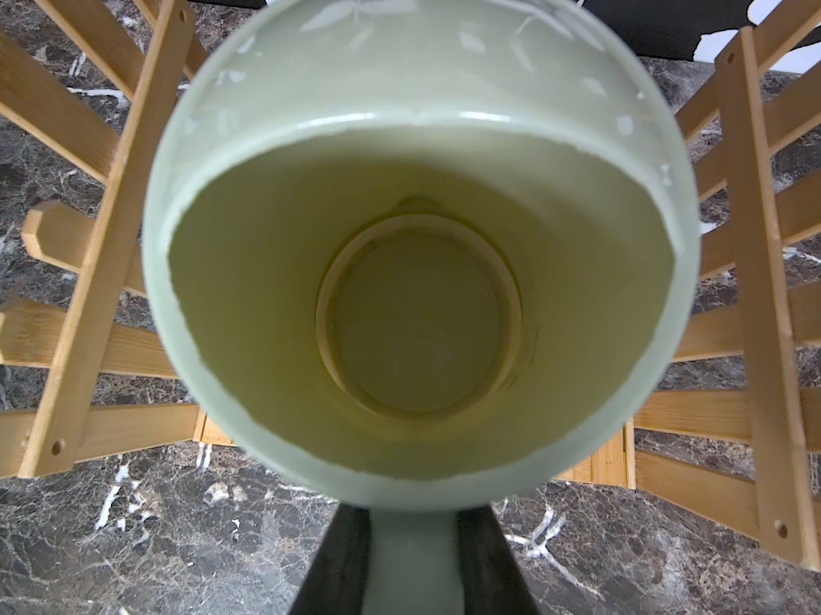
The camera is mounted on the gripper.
Is the handle located at column 412, row 586 positioned less than 34 mm from the arm's fingertips?
[1] Yes
[2] No
-> 1
